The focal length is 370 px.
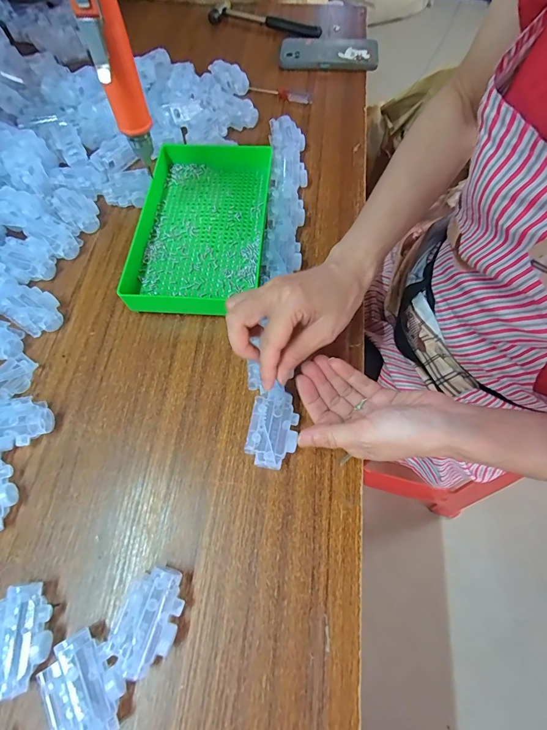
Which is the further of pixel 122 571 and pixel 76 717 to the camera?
pixel 122 571

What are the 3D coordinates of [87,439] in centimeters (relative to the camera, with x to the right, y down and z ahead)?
(-17.7, 7.1, 35.0)

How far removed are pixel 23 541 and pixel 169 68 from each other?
2.158 ft

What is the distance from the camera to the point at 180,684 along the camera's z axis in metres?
0.275

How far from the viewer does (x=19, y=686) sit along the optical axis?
260 millimetres

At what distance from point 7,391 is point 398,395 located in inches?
14.72

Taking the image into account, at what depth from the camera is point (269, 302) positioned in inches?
11.56

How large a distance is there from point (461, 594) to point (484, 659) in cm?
12.3

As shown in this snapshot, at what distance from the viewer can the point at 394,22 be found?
1.991 metres

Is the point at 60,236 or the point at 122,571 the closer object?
the point at 122,571

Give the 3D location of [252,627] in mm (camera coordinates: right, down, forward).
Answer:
(-17, 206, 288)

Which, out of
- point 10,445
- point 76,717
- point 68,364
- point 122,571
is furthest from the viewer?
point 68,364

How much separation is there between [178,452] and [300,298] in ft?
0.608

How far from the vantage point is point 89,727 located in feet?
0.808

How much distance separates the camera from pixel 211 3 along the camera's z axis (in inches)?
27.95

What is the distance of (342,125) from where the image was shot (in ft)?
1.784

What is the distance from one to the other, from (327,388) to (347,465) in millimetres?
74

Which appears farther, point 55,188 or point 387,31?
point 387,31

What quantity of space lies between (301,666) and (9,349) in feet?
1.280

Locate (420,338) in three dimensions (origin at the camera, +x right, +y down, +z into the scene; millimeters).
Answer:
(177, -31, 442)

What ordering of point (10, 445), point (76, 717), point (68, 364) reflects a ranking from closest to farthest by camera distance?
point (76, 717)
point (10, 445)
point (68, 364)

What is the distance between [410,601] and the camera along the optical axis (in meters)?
0.851

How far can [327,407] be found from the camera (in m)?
0.332
